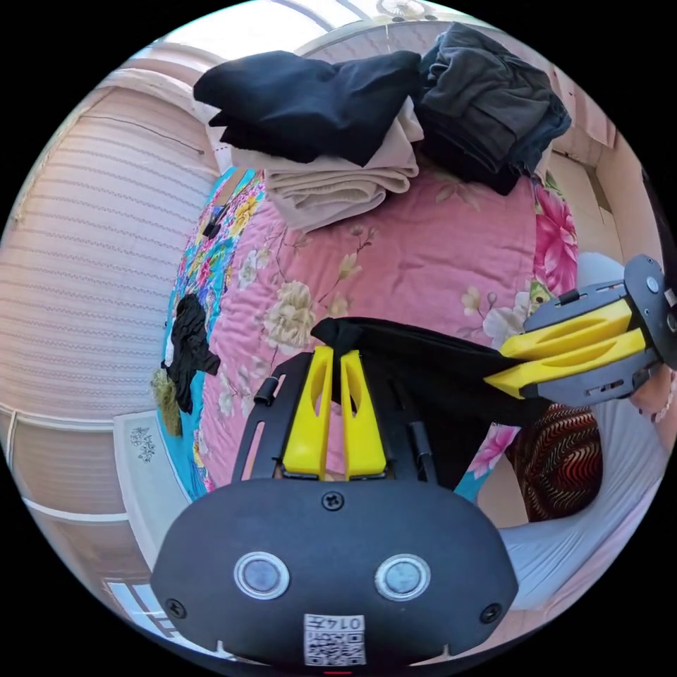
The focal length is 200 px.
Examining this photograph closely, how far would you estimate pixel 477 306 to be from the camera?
30.8cm

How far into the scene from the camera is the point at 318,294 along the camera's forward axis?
50.2cm

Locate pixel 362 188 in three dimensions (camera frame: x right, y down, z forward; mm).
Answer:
(36, -296, 311)

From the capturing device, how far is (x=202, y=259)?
3.552 ft

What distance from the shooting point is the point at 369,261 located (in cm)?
42.6

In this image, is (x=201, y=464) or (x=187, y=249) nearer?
(x=201, y=464)

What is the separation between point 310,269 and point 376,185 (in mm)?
281

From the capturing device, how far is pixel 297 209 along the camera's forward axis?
16.39 inches

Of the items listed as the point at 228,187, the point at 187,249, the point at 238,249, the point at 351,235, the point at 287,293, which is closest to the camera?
the point at 351,235

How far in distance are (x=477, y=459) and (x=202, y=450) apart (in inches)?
48.65

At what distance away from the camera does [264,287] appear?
627mm

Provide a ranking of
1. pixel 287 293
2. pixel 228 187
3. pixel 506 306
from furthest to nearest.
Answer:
pixel 228 187 → pixel 287 293 → pixel 506 306

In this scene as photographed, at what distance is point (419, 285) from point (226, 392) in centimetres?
76.8

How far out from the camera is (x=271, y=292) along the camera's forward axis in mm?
609

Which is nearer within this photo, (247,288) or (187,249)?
(247,288)

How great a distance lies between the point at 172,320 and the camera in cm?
136.4

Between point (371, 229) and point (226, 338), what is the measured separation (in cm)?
67.6

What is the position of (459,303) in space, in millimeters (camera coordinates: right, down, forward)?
(212, -75, 324)

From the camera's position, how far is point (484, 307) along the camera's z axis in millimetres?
301

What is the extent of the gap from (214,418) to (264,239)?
31.52 inches

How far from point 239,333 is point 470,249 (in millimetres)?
741

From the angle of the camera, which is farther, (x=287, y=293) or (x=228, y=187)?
(x=228, y=187)

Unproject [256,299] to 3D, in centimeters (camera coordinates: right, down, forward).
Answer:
(-30.3, -15.6, 64.4)
